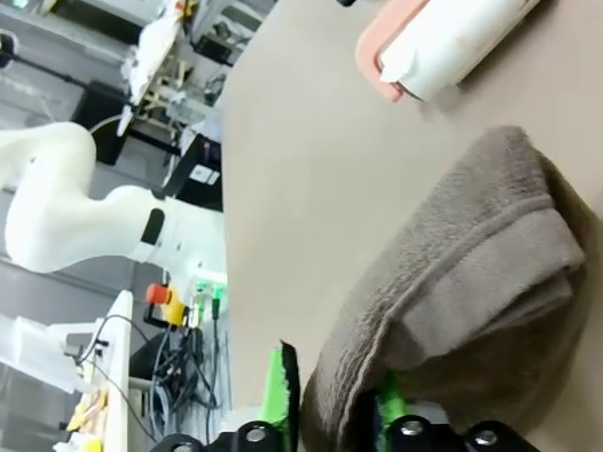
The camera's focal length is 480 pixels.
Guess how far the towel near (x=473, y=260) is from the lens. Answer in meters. 0.116 meters
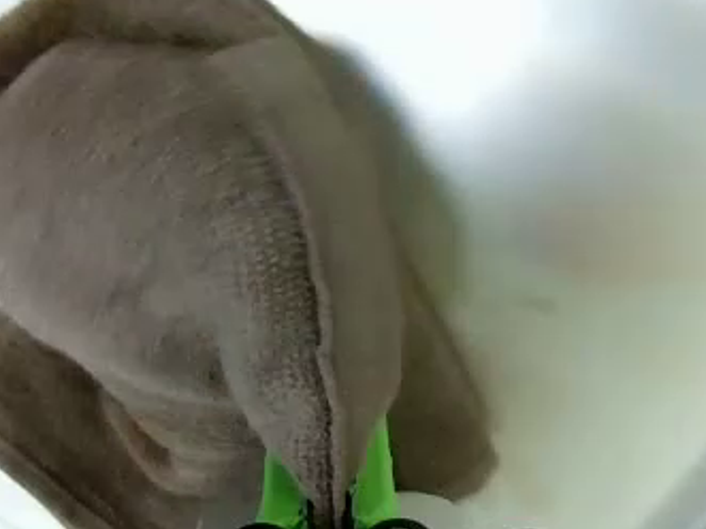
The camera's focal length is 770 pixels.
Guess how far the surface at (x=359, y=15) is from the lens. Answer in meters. 0.159 meters
